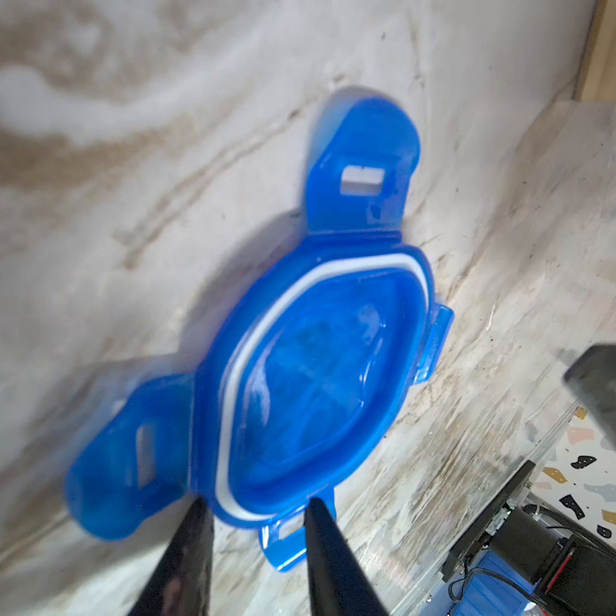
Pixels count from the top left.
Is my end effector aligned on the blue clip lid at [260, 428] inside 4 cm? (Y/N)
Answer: Y.
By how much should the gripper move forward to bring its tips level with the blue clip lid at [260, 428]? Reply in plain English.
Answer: The along-axis distance from the fingertips to the blue clip lid at [260, 428] works out to 0.6 cm.
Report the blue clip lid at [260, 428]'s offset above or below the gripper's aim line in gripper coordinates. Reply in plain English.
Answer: The up/down move of the end effector in its own frame that lines it up with the blue clip lid at [260, 428] is 2.3 cm up.
